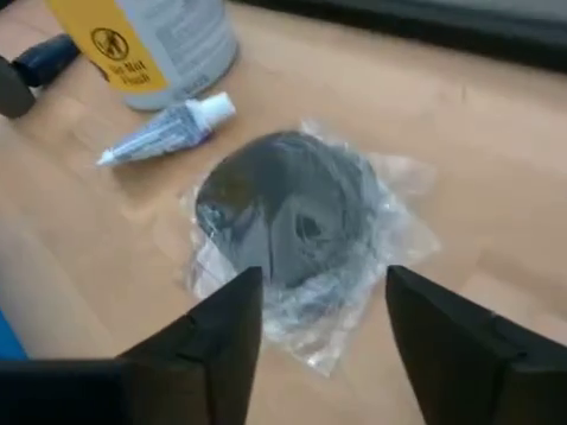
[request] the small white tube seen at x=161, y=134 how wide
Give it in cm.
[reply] 2.6 cm.
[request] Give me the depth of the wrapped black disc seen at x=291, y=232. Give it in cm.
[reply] 18.6 cm.
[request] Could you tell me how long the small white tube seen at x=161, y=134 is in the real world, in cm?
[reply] 9.1 cm.
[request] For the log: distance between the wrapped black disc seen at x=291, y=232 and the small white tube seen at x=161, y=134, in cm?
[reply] 12.1 cm.
